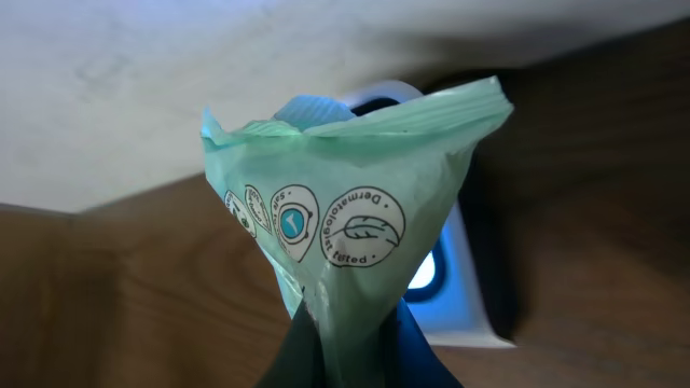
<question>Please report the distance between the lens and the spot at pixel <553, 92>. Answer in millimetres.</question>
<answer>183 mm</answer>
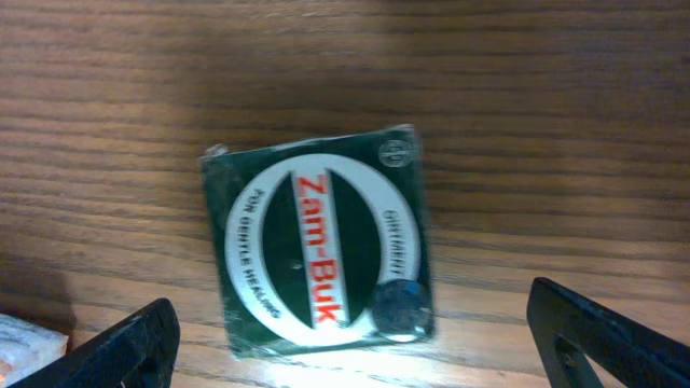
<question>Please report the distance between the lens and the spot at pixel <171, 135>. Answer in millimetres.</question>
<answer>126 mm</answer>
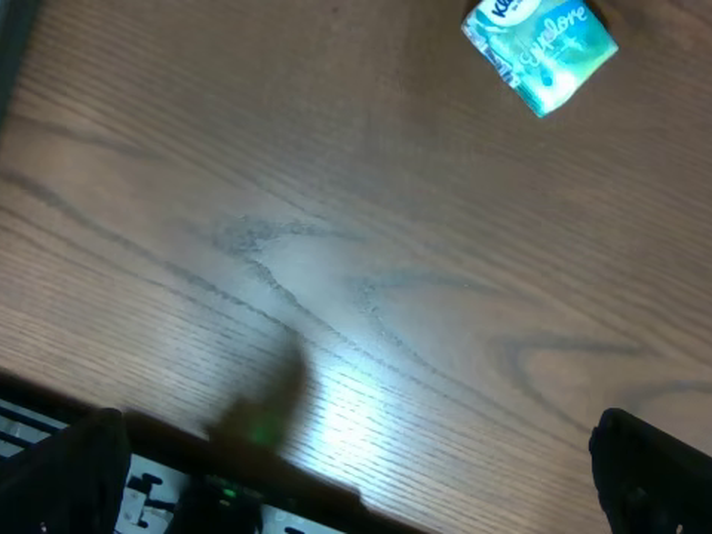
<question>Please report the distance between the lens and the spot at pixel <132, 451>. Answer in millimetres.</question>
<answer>352 mm</answer>
